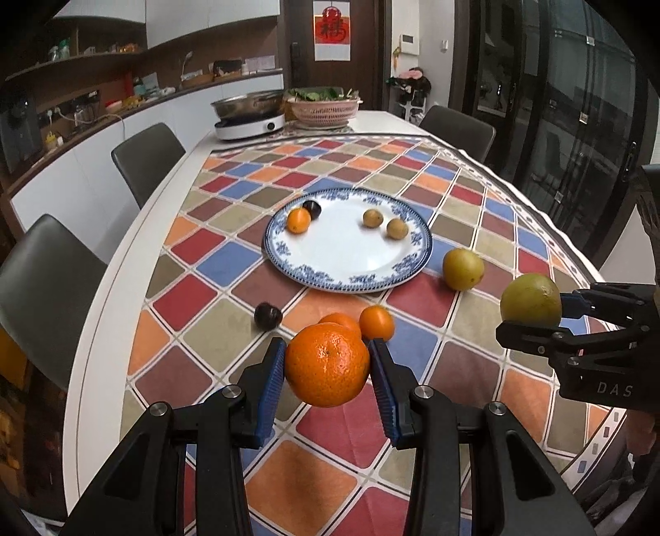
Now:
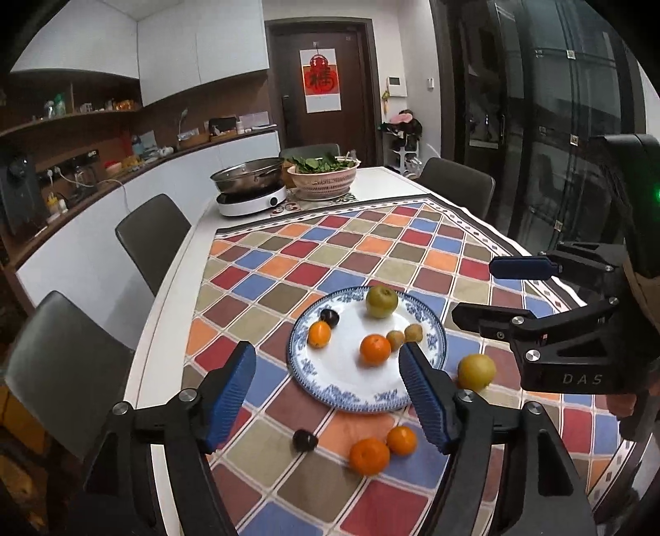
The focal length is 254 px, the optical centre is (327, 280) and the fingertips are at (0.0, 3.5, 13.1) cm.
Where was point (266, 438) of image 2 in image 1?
[228, 318]
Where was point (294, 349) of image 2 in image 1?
[270, 233]
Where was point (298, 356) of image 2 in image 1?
[274, 239]
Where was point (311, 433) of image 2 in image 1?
[276, 307]
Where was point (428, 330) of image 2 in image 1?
[413, 229]
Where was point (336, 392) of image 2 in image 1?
[309, 271]
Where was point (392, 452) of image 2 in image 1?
[364, 336]
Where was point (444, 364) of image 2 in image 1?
[427, 260]
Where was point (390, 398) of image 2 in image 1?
[366, 281]
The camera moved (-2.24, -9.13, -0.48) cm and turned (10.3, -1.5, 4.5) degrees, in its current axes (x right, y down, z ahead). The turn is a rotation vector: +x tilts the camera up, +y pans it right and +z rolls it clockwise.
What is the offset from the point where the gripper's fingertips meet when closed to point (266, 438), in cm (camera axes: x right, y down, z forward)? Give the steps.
In image 1: (228, 318)
Lens distortion: too large to triangulate
Depth ≈ 24.4 cm
Right of the camera ≈ -6.9 cm
Down from the camera ≈ 18.2 cm
Offset = (right, down, depth) − fingertips = (-6.9, 18.2, 24.4) − (0.0, 3.5, 13.1) = (-6.9, 14.7, 11.3) cm
Would closing now pinch that exact spot? no
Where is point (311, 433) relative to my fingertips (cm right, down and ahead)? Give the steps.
In image 1: (276, 307)
Lens distortion: too large to triangulate
Depth ≈ 23.3 cm
Right of the camera ≈ -1.7 cm
Down from the camera ≈ 16.1 cm
Offset = (right, down, depth) − fingertips = (-1.7, 16.1, 23.3) − (0.0, 3.5, 13.1) = (-1.7, 12.6, 10.2) cm
Would closing now pinch that exact spot? no
